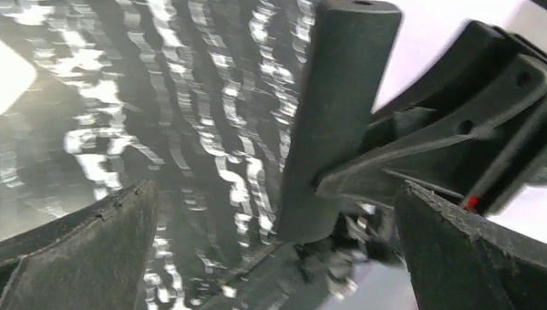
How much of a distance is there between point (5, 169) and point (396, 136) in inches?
11.24

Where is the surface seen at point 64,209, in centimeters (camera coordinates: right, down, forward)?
(-17.4, 4.5, 33.2)

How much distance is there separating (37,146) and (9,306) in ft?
0.95

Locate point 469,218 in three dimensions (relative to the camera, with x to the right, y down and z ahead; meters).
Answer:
(0.051, 0.017, 0.103)

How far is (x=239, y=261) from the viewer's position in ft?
1.58

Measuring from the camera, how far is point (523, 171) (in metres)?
0.20

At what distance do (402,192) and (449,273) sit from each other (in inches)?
1.71

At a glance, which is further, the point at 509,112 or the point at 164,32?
the point at 164,32

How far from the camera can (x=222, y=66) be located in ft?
1.57

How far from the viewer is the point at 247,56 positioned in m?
0.51

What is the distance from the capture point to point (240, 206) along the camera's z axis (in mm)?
486

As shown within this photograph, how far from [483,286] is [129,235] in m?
0.10

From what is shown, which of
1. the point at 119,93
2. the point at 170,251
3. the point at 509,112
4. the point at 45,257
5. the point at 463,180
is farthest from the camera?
the point at 170,251

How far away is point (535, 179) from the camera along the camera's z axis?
0.22 m

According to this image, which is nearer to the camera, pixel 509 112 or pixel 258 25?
pixel 509 112

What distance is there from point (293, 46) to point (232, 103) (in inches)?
6.47

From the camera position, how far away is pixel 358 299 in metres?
0.69

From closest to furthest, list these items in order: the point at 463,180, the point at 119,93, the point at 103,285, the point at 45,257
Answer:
the point at 45,257
the point at 103,285
the point at 463,180
the point at 119,93

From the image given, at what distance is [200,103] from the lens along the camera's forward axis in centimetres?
44.9

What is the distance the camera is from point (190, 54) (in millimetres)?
444

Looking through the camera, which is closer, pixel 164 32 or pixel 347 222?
pixel 164 32

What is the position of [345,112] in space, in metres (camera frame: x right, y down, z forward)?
(0.035, -0.021, 0.190)

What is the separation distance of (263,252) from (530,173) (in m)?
0.36
